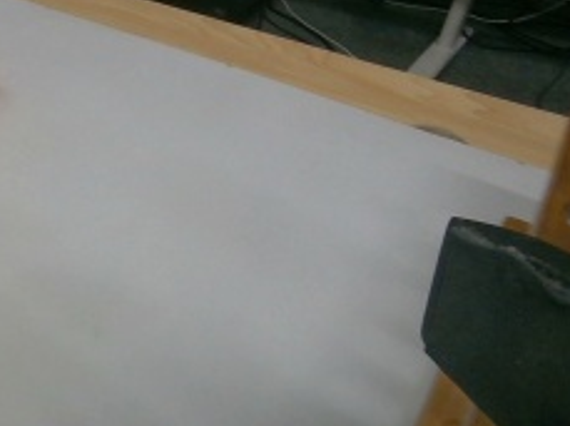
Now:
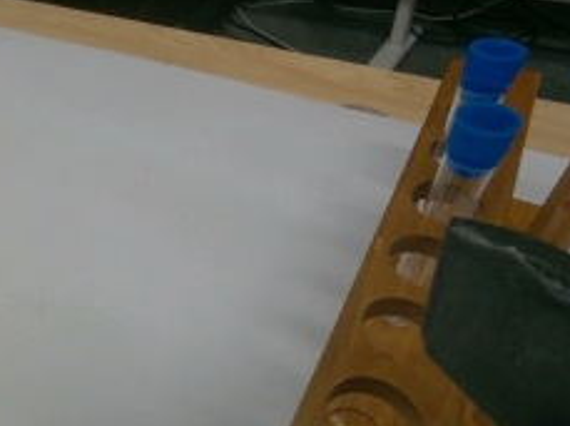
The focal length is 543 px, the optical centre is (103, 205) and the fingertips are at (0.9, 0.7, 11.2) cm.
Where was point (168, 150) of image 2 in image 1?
[229, 163]
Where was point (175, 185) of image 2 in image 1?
[237, 204]
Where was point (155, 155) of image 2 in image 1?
[215, 168]
